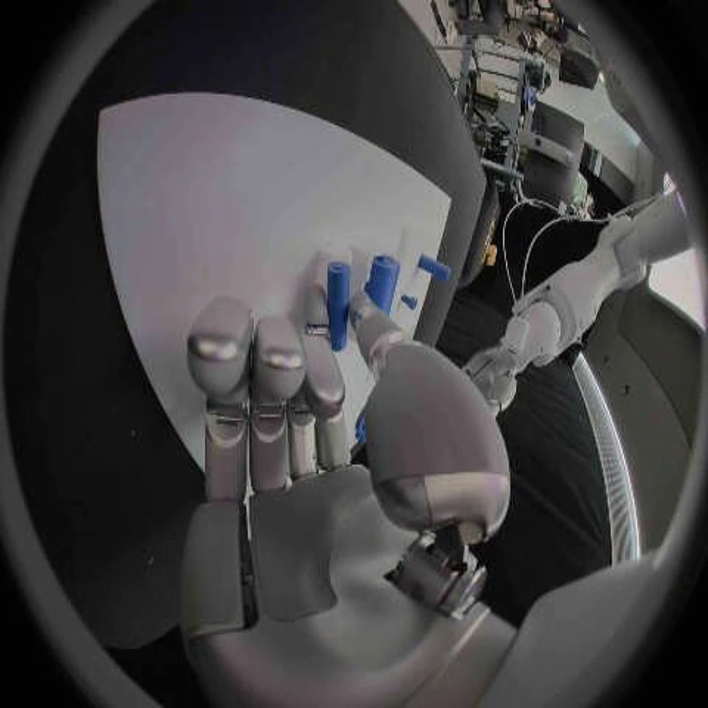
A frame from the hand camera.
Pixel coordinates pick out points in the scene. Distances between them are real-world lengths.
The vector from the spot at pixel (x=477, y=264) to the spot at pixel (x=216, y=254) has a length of 1.684 m.
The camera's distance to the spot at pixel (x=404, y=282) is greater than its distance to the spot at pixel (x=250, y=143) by 0.175 m.
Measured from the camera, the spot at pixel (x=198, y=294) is 0.076 m away.
